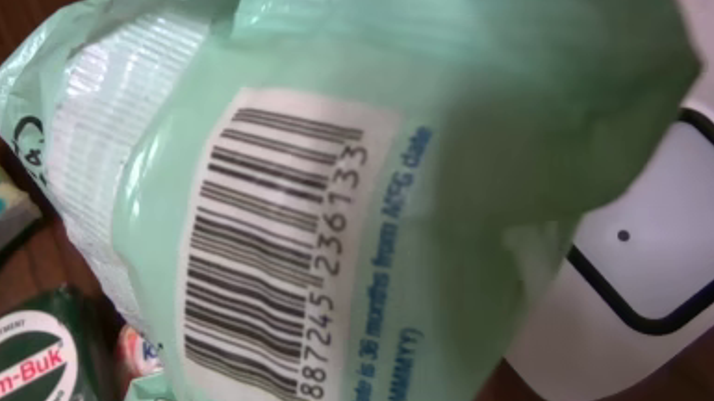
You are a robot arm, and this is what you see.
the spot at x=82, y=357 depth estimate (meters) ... 0.223
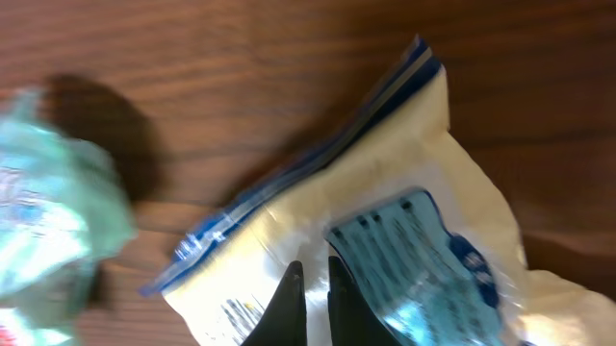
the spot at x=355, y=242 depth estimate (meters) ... 0.097
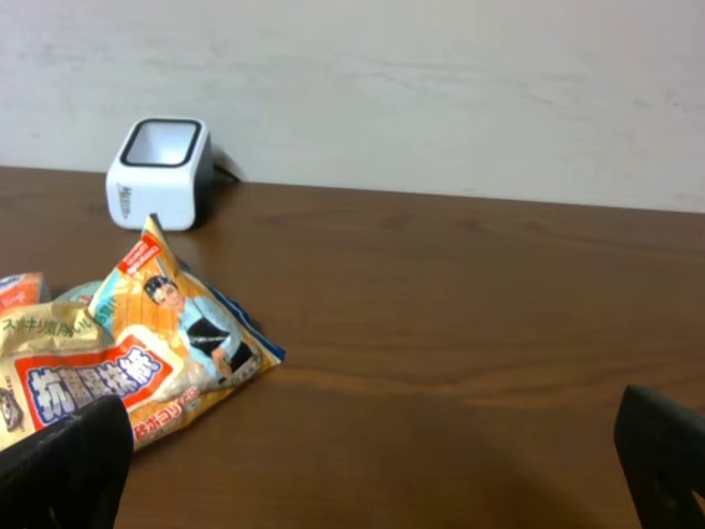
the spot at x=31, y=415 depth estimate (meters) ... 0.239
